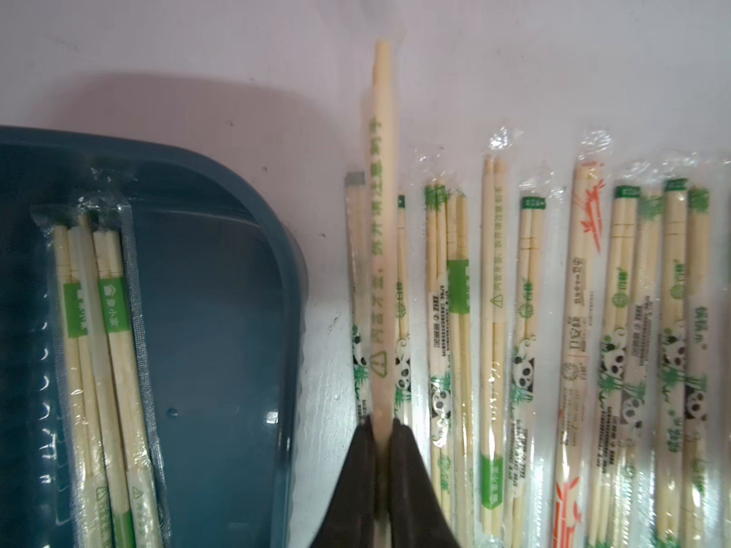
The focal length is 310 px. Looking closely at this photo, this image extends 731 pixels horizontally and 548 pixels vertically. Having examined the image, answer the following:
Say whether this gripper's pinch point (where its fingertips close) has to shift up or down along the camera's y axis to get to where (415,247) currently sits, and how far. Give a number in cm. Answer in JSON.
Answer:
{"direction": "up", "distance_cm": 6.3}

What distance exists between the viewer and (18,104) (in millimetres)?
167

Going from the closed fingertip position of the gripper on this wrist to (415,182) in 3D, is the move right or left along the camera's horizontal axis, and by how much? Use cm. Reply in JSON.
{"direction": "right", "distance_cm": 2.3}

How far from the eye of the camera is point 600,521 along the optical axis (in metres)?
0.169

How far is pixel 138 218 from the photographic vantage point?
0.168m

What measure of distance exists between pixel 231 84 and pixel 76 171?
79mm

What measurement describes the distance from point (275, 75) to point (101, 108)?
0.093m

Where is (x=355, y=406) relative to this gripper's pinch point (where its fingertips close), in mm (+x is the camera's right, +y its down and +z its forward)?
(-9, 19, 75)

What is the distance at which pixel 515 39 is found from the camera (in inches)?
6.12

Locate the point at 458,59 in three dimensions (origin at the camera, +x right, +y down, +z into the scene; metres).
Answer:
(0.049, -0.105, 0.157)

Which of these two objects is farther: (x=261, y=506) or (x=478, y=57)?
(x=261, y=506)

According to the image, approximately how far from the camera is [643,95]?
0.155 metres

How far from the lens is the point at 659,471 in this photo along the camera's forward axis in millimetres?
165

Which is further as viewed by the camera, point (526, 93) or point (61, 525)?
point (61, 525)

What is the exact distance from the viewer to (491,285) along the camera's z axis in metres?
0.161

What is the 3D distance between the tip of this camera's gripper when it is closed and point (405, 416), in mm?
78

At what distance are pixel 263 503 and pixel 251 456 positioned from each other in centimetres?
2.6

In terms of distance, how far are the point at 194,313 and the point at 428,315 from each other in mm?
127

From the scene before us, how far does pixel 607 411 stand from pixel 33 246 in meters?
0.316

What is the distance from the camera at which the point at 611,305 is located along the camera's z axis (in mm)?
159

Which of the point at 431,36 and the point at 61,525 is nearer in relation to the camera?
the point at 431,36

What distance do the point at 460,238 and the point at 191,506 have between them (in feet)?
0.671

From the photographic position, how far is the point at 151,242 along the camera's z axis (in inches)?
6.65

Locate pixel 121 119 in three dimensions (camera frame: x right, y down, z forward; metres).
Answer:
(-0.128, -0.076, 0.165)

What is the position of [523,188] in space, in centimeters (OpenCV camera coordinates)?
(8.5, -4.3, 15.9)
